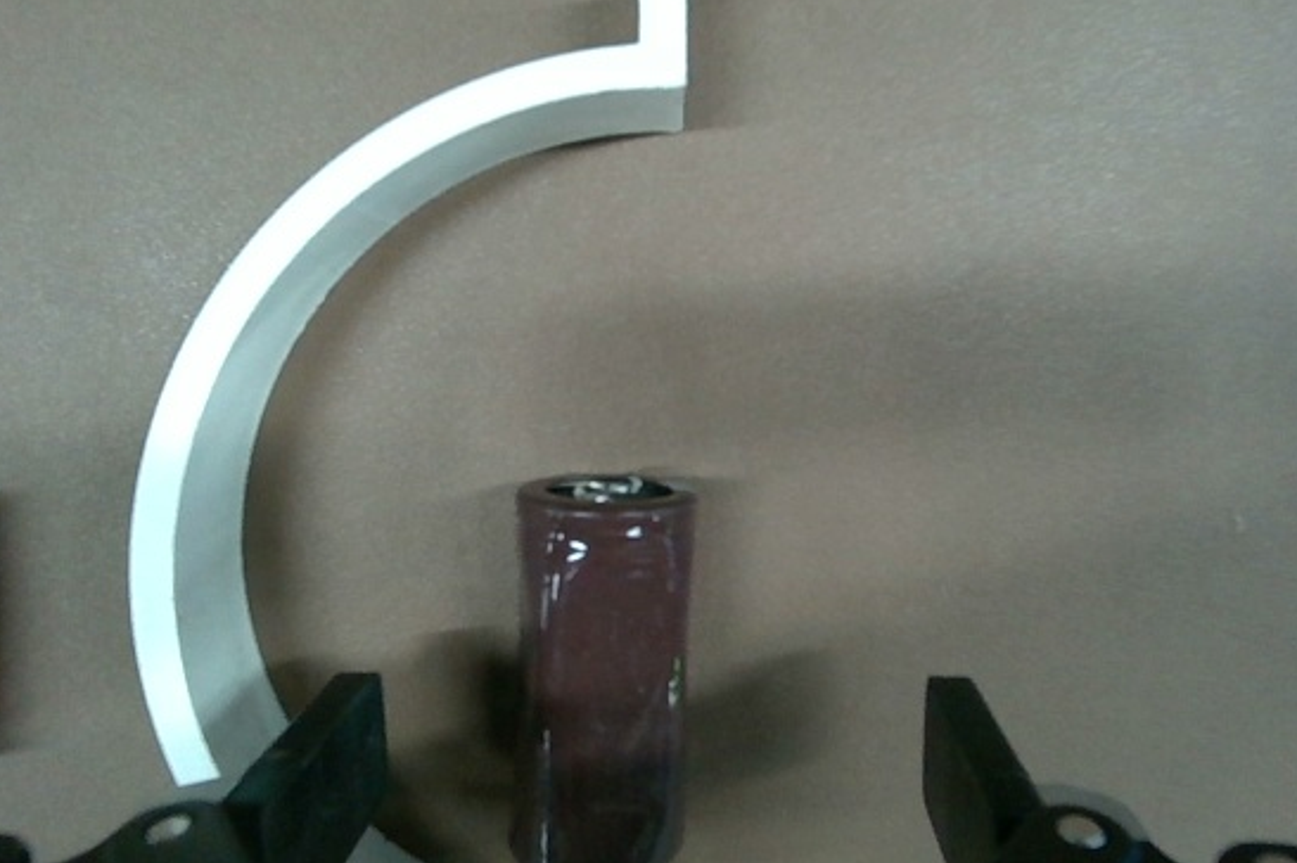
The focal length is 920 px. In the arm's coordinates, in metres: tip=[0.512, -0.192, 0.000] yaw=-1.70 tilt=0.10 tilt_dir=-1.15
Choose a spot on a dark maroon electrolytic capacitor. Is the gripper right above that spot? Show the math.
Dark maroon electrolytic capacitor: pixel (608, 679)
Spot straight below the gripper: (654, 727)
Error right in the image ≈ -0.007 m
Error up in the image ≈ 0.016 m
Image right, in the arm's axes = (cos(yaw), sin(yaw)) = (cos(-1.70), sin(-1.70)) = (-0.129, -0.992)
Image up, in the arm's axes = (-sin(yaw), cos(yaw)) = (0.992, -0.129)
Move = error right * image right + error up * image up = -0.007 * (-0.129, -0.992) + 0.016 * (0.992, -0.129) = (0.017, 0.005) m
New position = tip + move = (0.512, -0.192) + (0.017, 0.005) = (0.529, -0.187) m
Distance to move = sqrt(0.017^2 + 0.005^2) = 0.018 m
Lined up (within 0.02 m)? 0.018 < 0.02, so yes
